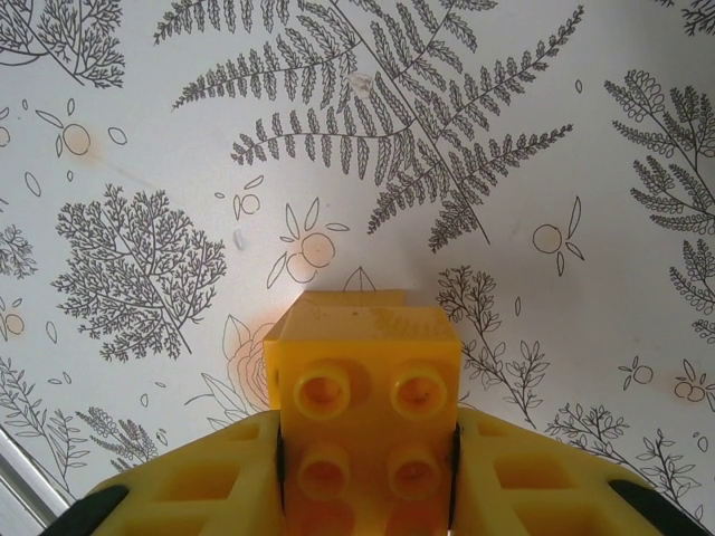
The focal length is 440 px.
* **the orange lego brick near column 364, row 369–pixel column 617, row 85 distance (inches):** 3.9
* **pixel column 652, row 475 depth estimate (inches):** 5.5
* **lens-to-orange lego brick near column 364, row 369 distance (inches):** 3.1
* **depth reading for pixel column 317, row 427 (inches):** 3.1
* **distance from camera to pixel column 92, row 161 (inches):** 5.3
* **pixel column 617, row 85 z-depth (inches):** 4.4
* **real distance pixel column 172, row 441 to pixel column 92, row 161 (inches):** 4.0
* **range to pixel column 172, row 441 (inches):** 6.2
